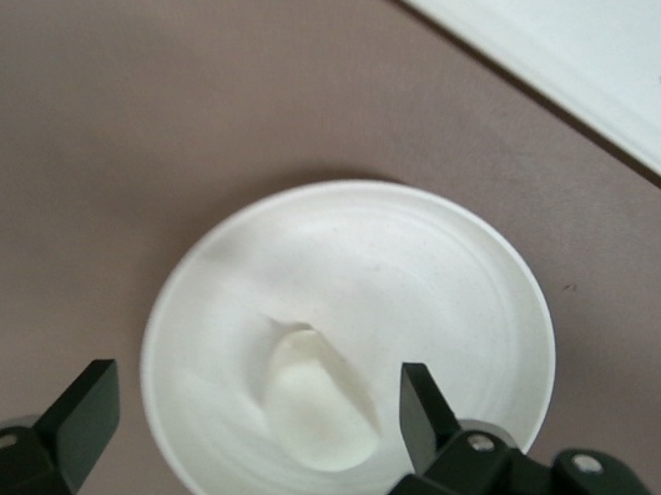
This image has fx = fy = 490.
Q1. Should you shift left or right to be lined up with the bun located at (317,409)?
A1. right

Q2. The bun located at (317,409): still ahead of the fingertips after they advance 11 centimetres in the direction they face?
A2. No.

